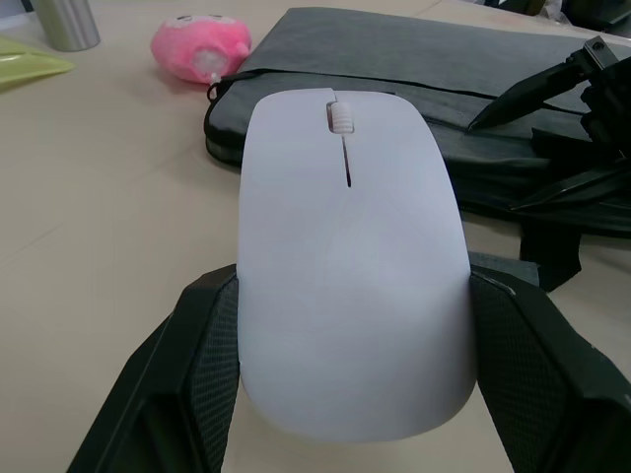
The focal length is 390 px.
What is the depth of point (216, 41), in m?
0.333
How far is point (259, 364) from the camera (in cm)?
8.3
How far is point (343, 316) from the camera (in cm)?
8.3
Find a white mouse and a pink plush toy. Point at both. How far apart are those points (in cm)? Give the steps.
White mouse: at (358, 350), depth: about 8.2 cm
Pink plush toy: at (200, 48), depth: about 33.3 cm
Difference across the image: about 21.5 cm
Depth difference = 33.3 - 8.2 = 25.1 cm
Total distance = sqrt(difference across the image^2 + depth difference^2) = sqrt(21.5^2 + 25.1^2) = 33.0 cm
